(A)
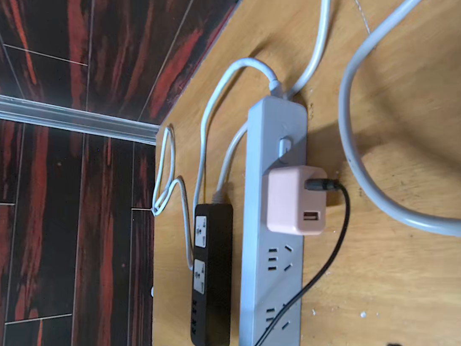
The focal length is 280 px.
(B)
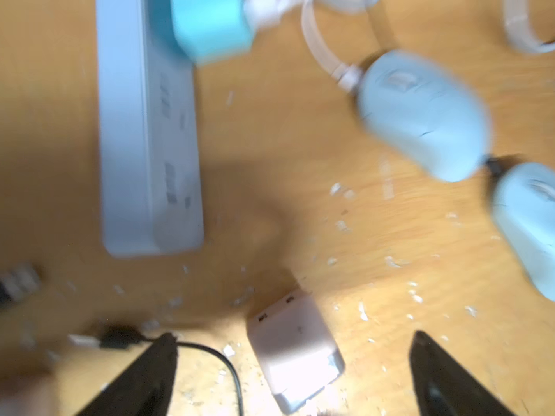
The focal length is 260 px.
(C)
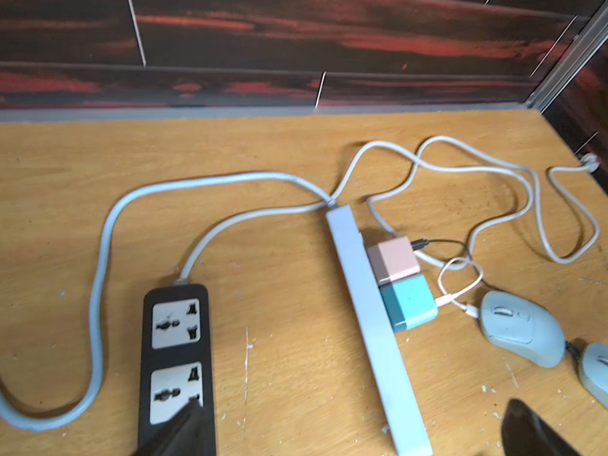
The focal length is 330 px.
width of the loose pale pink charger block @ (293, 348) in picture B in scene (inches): 1.6
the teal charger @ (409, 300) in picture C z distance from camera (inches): 11.9
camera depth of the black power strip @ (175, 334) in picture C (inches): 10.1
